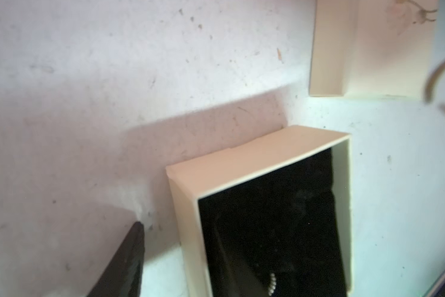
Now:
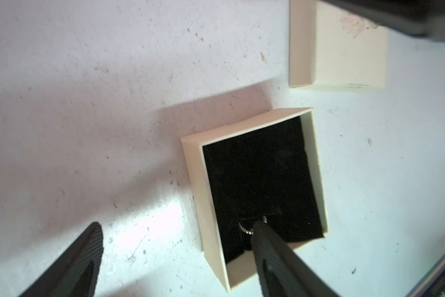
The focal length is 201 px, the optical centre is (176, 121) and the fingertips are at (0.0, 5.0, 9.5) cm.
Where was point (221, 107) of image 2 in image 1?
[222, 123]
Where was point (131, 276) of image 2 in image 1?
out of view
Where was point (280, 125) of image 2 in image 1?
[304, 160]
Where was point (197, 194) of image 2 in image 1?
[186, 248]
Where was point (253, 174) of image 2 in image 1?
[264, 220]
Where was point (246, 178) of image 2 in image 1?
[253, 226]
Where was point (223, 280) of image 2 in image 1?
out of view
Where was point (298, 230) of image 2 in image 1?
[315, 292]
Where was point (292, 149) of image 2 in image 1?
[315, 190]
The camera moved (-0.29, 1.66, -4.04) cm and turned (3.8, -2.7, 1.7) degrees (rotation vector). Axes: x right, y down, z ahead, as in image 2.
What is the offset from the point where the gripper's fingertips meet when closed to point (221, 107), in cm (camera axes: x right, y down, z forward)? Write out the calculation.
Same point in image 1: (222, 123)
Lens distortion: small
Without the rotation = (222, 123) rotated by (-3.8, 2.7, -1.7) degrees = (232, 135)
Shift in y = 135 − 107 = 28 px
Pixels from centre = 135 − 121 = 14 px
Depth = (focal length × move down − pixels from centre × move ahead) / shift = (201 × 1.66 − 14 × (-4.04)) / 28 = (333.66 − (-56.56)) / 28 = 390.22 / 28 = 13.9 cm
Right of the camera = (x − centre x) × depth / focal length = (221 − 176) × 13.9 / 201 = 3.1 cm
Down from the camera = (y − centre y) × depth / focal length = (107 − 121) × 13.9 / 201 = -1.0 cm
From the fingertips = (right, down, depth) − fingertips = (3.1, -1.0, 13.9) − (0.0, 5.0, 9.5) = (3.1, -6.0, 4.4) cm
Would closing now pinch that exact spot? no
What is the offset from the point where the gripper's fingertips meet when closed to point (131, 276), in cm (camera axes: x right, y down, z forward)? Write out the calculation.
Same point in image 1: out of view, so can't triangulate
Depth ≈ 12.9 cm
Right of the camera ≈ -2.9 cm
Down from the camera ≈ 9.3 cm
From the fingertips = (right, down, depth) − fingertips = (-2.9, 9.3, 12.9) − (0.0, 5.0, 9.5) = (-2.9, 4.3, 3.4) cm
Would closing now pinch that exact spot? no
